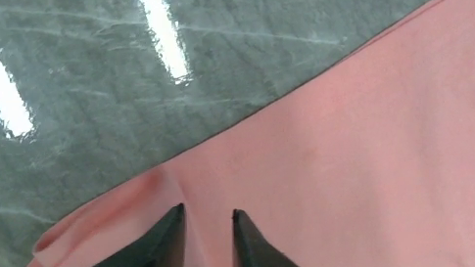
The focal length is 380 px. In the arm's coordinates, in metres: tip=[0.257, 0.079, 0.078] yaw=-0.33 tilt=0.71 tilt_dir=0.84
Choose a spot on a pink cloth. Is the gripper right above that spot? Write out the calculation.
Pink cloth: pixel (389, 174)
Spot straight below the gripper: (175, 175)
Error right in the image: about 0.142 m
Error up in the image: about -0.008 m
Image right, in the arm's axes = (cos(yaw), sin(yaw)) = (cos(-0.33), sin(-0.33)) = (0.946, -0.324)
Image up, in the arm's axes = (-sin(yaw), cos(yaw)) = (0.324, 0.946)
Move = error right * image right + error up * image up = 0.142 * (0.946, -0.324) + (-0.008) * (0.324, 0.946) = (0.132, -0.054) m
New position = tip + move = (0.257, 0.079) + (0.132, -0.054) = (0.389, 0.025) m
Length of the move = sqrt(0.132^2 + (-0.054)^2) = 0.143 m
Lined up (within 0.02 m)? 0.143 >= 0.02, so no
